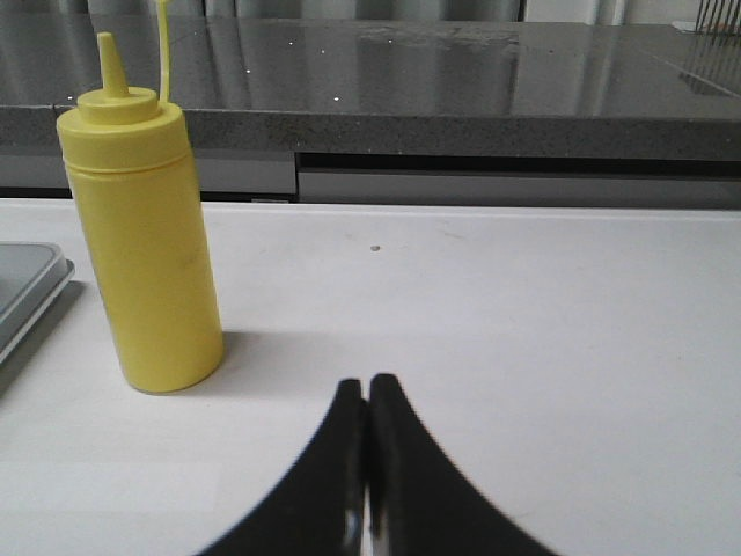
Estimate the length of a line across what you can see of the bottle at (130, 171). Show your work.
True size ≈ 20.1 cm
Edges: (106, 32), (168, 393)
Apparent size = √((168 − 106)² + (393 − 32)²) = 366 px
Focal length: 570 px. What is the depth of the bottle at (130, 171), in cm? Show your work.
Distance = focal length × true size ÷ apparent size = 570 × 20.1 ÷ 366 = 31.3 cm
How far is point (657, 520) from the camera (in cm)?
27.6
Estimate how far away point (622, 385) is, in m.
0.358
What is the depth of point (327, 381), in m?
0.359
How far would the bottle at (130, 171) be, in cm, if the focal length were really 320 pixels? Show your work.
Distance = focal length × true size ÷ apparent size = 320 × 20.1 ÷ 366 = 17.6 cm
